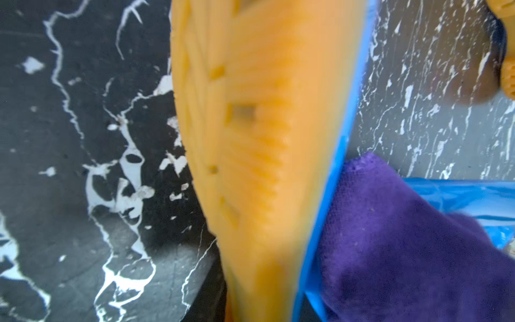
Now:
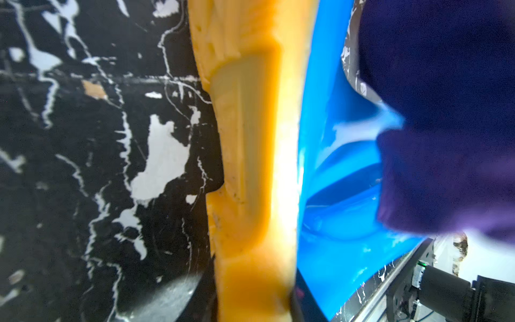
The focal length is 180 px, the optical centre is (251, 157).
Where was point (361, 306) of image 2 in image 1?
out of view
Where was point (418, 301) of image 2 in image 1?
out of view
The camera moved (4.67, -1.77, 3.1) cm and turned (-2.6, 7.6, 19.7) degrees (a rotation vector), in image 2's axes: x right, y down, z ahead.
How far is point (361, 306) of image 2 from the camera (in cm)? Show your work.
In image 1: out of view, so can't triangulate
Depth by eye ≈ 23.4 cm
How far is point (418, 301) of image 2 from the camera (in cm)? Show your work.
In image 1: out of view, so can't triangulate
Depth by eye ≈ 30.1 cm
